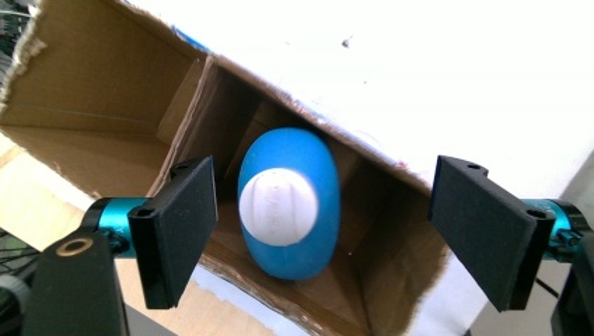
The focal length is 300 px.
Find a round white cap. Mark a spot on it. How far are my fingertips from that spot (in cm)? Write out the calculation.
Where the fingertips would meet: at (324, 185), depth ≈ 11.2 cm
Round white cap: at (278, 206), depth ≈ 12.1 cm
Forward = object depth − fingertip depth = 12.1 − 11.2 = 0.9 cm
Right of the fingertips ≈ -1.8 cm
Down from the fingertips ≈ 0.9 cm
Total distance = √(forward² + right² + down²) = √(0.9² + (-1.8)² + 0.9²) = 2.2 cm
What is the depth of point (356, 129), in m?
0.31
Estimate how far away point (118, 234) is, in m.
0.07
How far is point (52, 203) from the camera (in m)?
0.37
